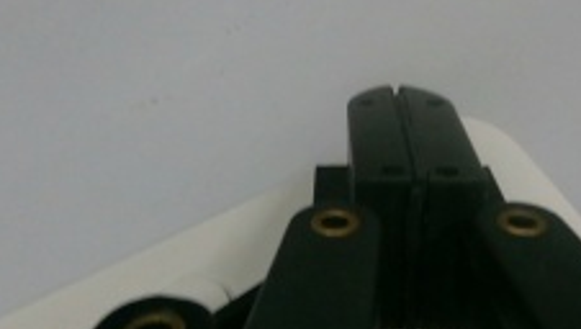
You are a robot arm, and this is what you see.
**Question:** I'd like to know how much farther pixel (47, 19) is than pixel (572, 44) from where the camera is.
**Answer:** 2.9 centimeters

**Question:** What is the distance between pixel (518, 140) and pixel (548, 65), measured point to point?
**Answer:** 3.1 centimeters

**Question:** Pixel (263, 173) to pixel (163, 1), how far?
**Answer:** 8.1 centimeters

**Question:** Depth estimate for pixel (50, 55), please.
**Answer:** 18.8 centimeters

**Question:** 20 centimeters — is pixel (263, 173) closer than that to the camera? (yes/no)
**Answer:** yes

**Question:** In the actual world, pixel (47, 19) is how far from pixel (572, 44)?
**Answer:** 17.3 centimeters

**Question:** Figure out whether pixel (163, 1) or pixel (548, 65) is nearer the camera.
**Answer:** pixel (548, 65)

**Question:** How far away does pixel (518, 140) sit from the point where this was shot?
**Answer:** 15.3 centimeters

